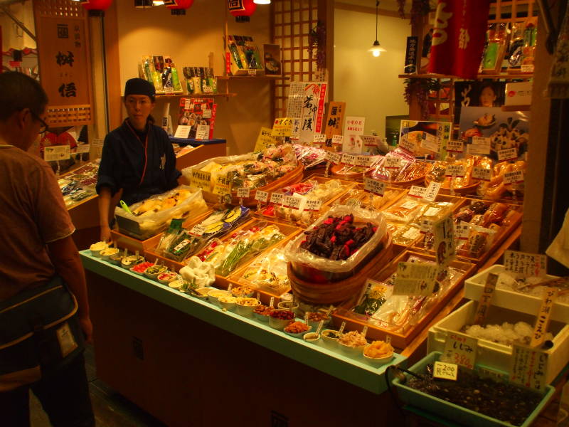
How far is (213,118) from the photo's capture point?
602cm

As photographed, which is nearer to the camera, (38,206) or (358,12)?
(38,206)

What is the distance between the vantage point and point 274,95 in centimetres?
860

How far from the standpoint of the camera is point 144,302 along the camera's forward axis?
3082 mm

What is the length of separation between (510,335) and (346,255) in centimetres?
74

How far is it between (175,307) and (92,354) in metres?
2.01

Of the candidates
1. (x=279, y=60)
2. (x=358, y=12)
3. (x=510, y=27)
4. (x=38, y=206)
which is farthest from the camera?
(x=358, y=12)

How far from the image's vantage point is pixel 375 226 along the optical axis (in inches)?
101

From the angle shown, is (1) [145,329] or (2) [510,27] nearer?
(1) [145,329]

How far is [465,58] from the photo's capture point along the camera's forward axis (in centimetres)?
288

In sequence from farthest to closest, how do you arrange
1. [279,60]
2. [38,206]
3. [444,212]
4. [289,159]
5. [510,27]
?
[279,60] → [510,27] → [289,159] → [444,212] → [38,206]

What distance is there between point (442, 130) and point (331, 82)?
3.85 metres

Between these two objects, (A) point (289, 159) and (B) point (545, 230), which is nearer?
(B) point (545, 230)

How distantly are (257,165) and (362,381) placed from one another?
82.8 inches

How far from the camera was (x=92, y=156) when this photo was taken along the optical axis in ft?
21.2

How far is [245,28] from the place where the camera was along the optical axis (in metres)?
8.06

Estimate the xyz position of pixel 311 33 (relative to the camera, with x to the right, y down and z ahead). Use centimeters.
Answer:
(35, -237, 695)

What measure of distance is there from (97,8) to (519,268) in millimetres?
4820

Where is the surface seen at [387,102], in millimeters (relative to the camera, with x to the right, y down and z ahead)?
(2324, -2500, 11852)

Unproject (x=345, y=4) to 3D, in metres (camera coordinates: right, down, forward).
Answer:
(1.18, -4.05, 10.24)

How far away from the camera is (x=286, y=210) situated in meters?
3.26

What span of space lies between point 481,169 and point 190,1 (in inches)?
150

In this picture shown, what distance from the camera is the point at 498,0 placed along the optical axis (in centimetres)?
516
